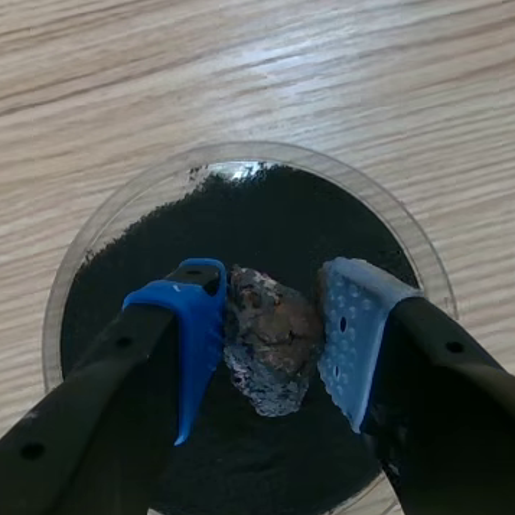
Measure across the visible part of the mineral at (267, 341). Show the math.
Real span: about 2.3 cm
Edge pixels: (225, 338), (318, 346)
Span in the image = sqrt((318 - 225)^2 + (346 - 338)^2) = 93 px
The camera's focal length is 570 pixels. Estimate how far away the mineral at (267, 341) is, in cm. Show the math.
Distance = focal length * real span / span in the image = 570 * 2.3 / 93 = 14.1 cm
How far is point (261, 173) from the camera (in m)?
0.14
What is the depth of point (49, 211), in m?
0.13
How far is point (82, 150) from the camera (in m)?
0.14
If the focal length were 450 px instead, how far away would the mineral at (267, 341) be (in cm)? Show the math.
Distance = focal length * real span / span in the image = 450 * 2.3 / 93 = 11.1 cm
